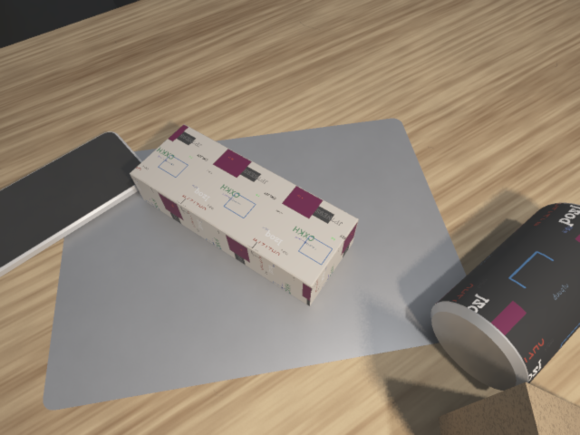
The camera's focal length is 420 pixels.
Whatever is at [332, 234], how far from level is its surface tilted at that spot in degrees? Roughly 0°
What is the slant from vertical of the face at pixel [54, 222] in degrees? Roughly 90°
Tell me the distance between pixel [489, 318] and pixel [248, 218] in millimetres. Roughly 165 mm
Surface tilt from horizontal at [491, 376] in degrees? Roughly 90°
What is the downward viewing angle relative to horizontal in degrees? Roughly 58°
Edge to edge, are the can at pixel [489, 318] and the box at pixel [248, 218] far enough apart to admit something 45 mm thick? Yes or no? Yes
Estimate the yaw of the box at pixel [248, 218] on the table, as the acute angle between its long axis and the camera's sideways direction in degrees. Roughly 34°
